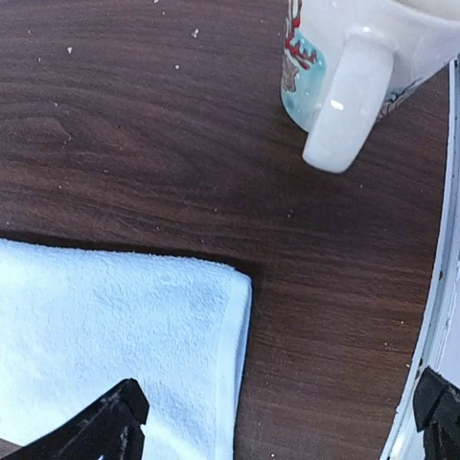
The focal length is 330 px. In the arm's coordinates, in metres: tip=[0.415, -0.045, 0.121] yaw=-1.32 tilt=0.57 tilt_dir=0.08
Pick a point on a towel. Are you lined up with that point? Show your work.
Towel: at (64, 323)
Spot straight below the gripper: (262, 339)
Error right in the picture ≈ -0.139 m
Error up in the picture ≈ 0.004 m
Picture right, in the arm's axes = (cos(yaw), sin(yaw)) = (cos(-1.32), sin(-1.32)) = (0.248, -0.969)
Picture up, in the arm's axes = (-sin(yaw), cos(yaw)) = (0.969, 0.248)
Move = error right · picture right + error up · picture up = -0.139 · (0.248, -0.969) + 0.004 · (0.969, 0.248) = (-0.031, 0.136) m
Goal = tip + move = (0.415, -0.045) + (-0.031, 0.136) = (0.384, 0.091) m
Length of the move = √((-0.031)² + 0.136²) = 0.139 m
Lined up (within 0.02 m)? 0.139 ≥ 0.02, so no
